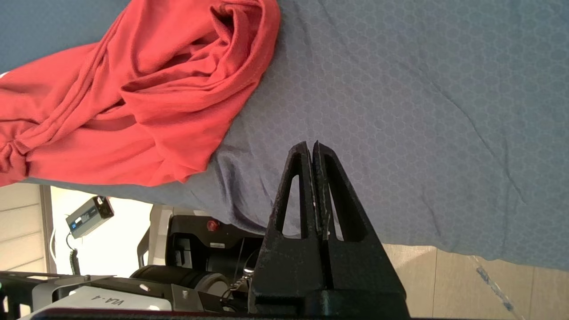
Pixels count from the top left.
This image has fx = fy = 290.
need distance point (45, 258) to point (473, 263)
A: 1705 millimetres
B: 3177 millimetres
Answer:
A
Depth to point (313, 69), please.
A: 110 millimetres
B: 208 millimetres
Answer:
B
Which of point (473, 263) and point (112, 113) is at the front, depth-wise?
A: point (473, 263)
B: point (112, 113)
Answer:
B
